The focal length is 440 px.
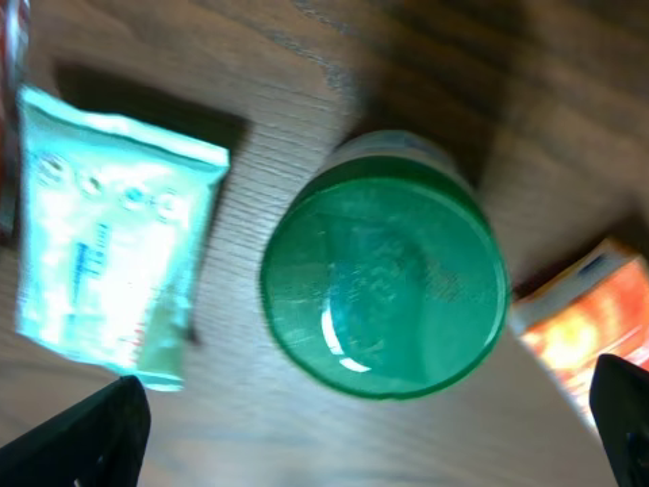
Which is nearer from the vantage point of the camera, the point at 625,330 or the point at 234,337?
the point at 625,330

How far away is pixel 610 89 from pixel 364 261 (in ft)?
0.42

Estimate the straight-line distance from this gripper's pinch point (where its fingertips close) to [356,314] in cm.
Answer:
2.2

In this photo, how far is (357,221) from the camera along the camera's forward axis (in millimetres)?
103

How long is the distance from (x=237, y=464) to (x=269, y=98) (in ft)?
0.69

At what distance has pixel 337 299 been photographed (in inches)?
4.24

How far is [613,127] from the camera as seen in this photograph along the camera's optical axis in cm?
16.2

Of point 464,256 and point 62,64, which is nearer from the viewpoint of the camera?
point 464,256

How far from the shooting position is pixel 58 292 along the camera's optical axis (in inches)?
7.89

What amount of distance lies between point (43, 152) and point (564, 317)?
21.5cm

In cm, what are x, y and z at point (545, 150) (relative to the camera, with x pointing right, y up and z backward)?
(8.9, 3.7, -17.0)

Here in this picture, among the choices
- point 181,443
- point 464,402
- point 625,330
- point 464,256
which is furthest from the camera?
point 181,443

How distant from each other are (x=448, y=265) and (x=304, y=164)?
10.3cm

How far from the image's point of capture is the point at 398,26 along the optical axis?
16.4 cm

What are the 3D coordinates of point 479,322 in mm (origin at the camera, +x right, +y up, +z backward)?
(39, -20, -106)

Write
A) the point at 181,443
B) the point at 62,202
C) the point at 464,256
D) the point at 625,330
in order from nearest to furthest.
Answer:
the point at 464,256 → the point at 625,330 → the point at 62,202 → the point at 181,443

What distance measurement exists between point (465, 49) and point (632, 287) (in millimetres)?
109

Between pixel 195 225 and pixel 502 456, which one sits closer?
pixel 195 225

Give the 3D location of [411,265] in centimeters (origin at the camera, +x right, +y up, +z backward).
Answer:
(2.1, -0.5, -10.4)

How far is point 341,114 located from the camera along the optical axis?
18.0 centimetres

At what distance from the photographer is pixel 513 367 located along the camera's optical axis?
0.21 m

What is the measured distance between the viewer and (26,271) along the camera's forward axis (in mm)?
202

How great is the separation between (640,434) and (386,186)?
0.07 meters

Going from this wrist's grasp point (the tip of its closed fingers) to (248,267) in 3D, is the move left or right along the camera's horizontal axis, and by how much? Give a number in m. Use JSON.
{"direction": "left", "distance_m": 0.043}

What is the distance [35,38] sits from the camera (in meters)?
0.19

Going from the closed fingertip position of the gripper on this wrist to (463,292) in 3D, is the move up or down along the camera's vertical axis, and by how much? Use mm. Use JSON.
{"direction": "up", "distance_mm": 22}

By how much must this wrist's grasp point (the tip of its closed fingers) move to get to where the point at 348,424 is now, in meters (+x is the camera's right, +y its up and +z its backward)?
(0.006, -0.065, -0.146)
